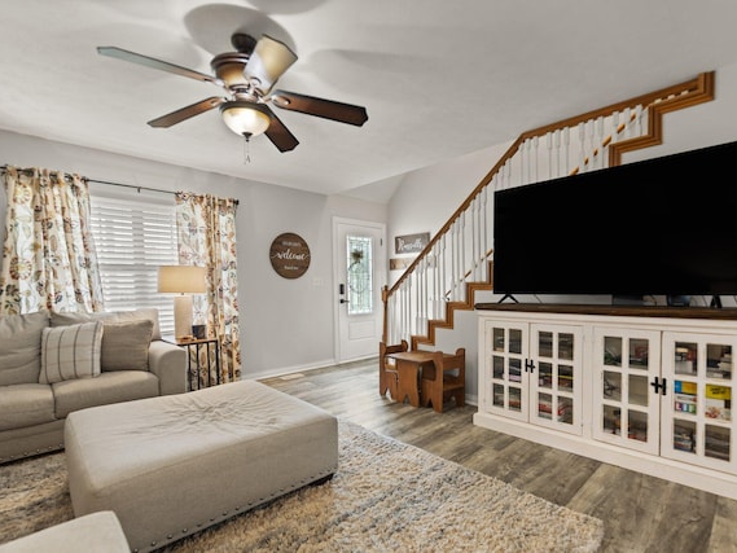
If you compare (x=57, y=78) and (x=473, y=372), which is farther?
(x=473, y=372)

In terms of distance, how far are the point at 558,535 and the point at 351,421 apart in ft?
5.86

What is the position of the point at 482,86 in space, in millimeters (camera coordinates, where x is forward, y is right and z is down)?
(2437, 751, -1249)

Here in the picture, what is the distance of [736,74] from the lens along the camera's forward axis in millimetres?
2202

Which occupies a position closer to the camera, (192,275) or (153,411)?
(153,411)

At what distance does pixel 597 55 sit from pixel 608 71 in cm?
24

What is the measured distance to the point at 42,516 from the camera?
76.6 inches

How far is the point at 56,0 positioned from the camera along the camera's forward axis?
172 centimetres

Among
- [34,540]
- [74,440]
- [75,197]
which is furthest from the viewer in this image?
[75,197]

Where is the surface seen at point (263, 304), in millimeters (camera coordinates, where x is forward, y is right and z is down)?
(4695, -1292, 353)

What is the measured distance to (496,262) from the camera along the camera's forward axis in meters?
3.03

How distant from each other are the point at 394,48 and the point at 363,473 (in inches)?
96.7

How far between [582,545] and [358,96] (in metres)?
2.80

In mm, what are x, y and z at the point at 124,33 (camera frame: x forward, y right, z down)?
(1947, -1232, -1235)

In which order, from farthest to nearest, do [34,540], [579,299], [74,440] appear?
[579,299] → [74,440] → [34,540]

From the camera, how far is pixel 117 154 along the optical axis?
3730mm

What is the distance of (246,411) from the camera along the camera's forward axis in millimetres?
2205

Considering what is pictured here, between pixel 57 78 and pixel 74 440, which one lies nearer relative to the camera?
pixel 74 440

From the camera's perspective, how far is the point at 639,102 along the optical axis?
2.55m

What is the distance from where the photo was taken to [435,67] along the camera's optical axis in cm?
224

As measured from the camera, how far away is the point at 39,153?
3.35 meters

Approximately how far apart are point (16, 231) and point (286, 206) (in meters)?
2.58

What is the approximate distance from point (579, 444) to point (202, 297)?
3768 millimetres
